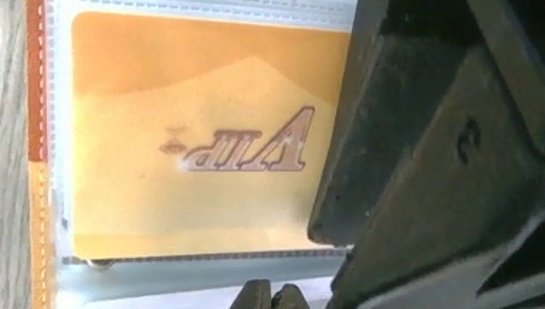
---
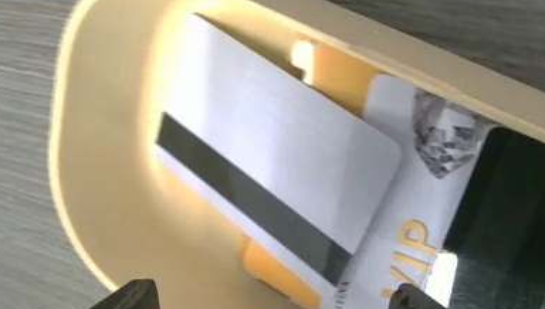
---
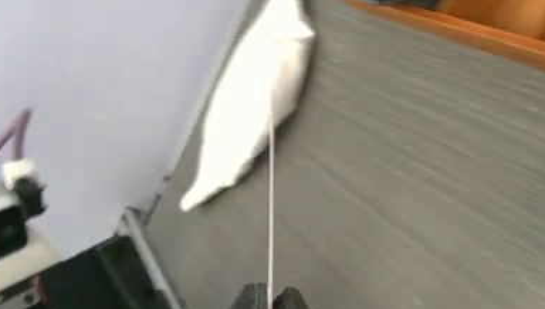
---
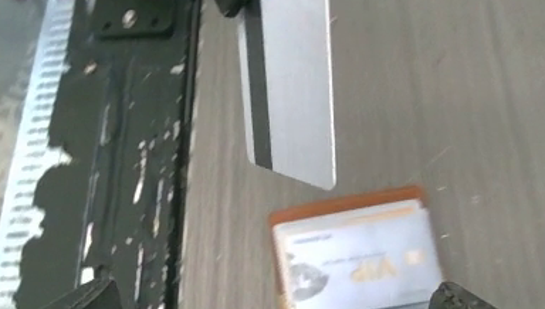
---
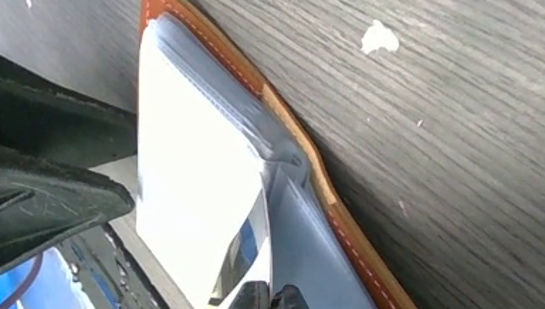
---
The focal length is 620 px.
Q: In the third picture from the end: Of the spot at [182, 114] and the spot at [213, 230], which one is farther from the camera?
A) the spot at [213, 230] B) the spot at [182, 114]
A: B
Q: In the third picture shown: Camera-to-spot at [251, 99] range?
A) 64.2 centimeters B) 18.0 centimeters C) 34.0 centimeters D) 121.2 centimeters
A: A
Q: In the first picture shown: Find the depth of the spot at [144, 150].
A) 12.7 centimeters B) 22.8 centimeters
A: A
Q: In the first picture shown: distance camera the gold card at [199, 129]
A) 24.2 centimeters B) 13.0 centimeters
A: B
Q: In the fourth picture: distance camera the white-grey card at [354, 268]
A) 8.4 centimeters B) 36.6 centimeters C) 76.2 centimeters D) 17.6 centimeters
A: B
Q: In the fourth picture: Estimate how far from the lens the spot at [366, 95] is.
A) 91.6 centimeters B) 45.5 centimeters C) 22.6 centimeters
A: B
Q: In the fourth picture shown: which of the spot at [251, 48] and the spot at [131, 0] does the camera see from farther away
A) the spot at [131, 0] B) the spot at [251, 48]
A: A
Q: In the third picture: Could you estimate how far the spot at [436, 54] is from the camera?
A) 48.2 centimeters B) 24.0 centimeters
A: A
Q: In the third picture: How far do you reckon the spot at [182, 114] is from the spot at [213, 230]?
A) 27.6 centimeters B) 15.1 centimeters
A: A
